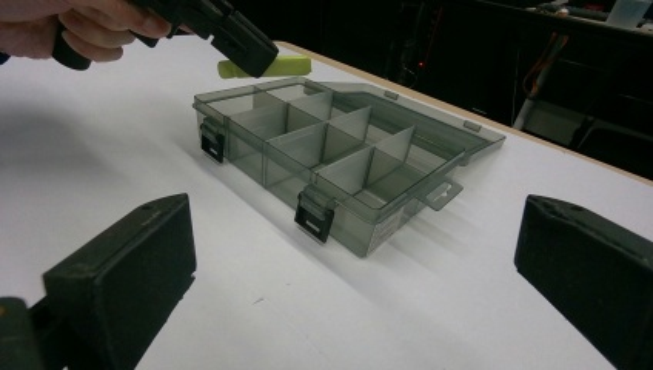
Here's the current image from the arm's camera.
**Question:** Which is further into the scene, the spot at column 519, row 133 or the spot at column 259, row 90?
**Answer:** the spot at column 519, row 133

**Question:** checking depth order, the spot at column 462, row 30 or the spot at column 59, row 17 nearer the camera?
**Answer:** the spot at column 59, row 17

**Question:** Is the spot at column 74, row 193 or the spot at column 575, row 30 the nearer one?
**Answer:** the spot at column 74, row 193

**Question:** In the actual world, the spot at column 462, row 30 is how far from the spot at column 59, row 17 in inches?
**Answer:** 62 inches

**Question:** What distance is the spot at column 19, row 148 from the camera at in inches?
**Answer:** 10 inches

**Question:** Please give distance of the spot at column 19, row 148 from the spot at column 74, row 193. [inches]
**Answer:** 3 inches

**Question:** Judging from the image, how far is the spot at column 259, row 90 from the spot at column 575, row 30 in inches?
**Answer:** 41 inches

